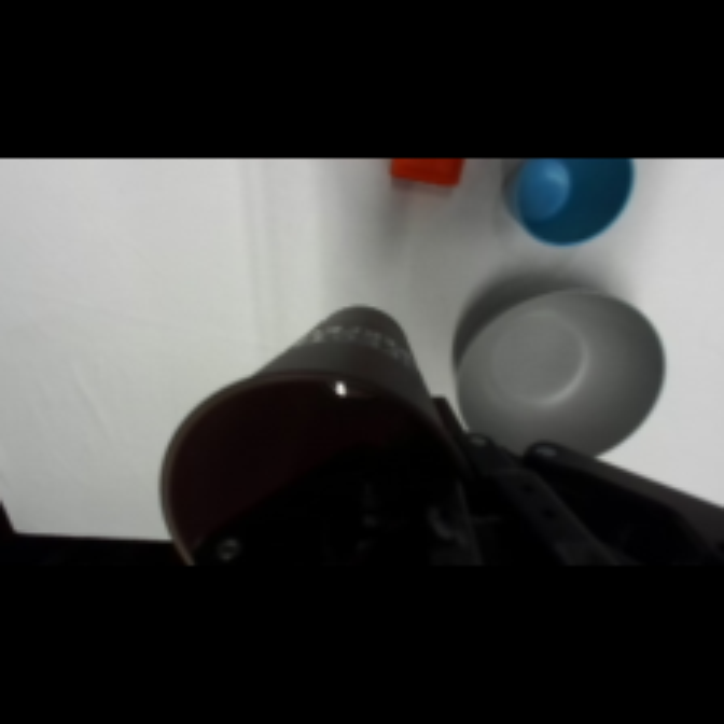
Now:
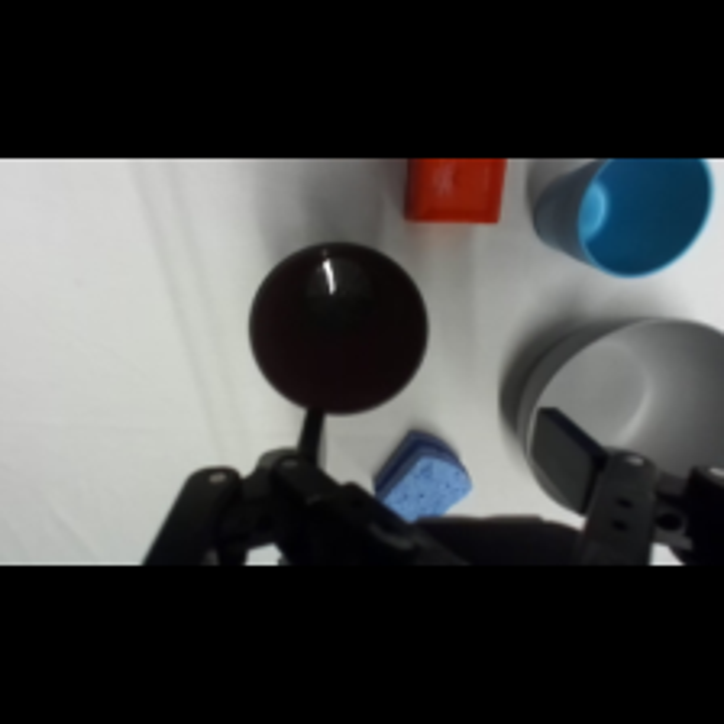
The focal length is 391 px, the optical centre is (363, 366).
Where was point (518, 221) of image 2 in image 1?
[488, 191]
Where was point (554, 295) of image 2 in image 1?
[513, 262]
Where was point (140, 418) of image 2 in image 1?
[158, 315]
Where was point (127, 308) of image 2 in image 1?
[159, 220]
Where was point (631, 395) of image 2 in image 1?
[571, 363]
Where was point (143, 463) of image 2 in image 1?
[156, 354]
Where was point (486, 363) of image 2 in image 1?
[447, 314]
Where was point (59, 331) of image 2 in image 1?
[104, 232]
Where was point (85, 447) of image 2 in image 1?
[113, 332]
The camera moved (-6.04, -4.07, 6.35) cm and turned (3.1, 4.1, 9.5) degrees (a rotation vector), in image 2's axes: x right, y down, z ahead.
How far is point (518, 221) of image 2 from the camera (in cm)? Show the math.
In image 1: (488, 191)
Lens distortion: small
With the camera's turn undone = (488, 191) rotated by (-3.1, -4.1, -9.5) degrees = (428, 203)
Parallax in x = 428 - 518 = -90 px
Pixels from centre = 428 - 363 = 65 px
Depth = (focal length * move right - pixels from centre * move ahead) / parallax = (391 * (-6.04) - 65 * 6.35) / (-90) = (-2361.64 - 412.75) / (-90) = -2774.39 / (-90) = 30.8 cm
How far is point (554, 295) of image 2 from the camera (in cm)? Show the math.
In image 1: (513, 262)
Lens distortion: small
With the camera's turn undone = (513, 262) rotated by (-3.1, -4.1, -9.5) degrees = (463, 266)
Parallax in x = 463 - 554 = -91 px
Pixels from centre = 463 - 363 = 100 px
Depth = (focal length * move right - pixels from centre * move ahead) / parallax = (391 * (-6.04) - 100 * 6.35) / (-91) = (-2361.64 - 635) / (-91) = -2996.64 / (-91) = 32.9 cm
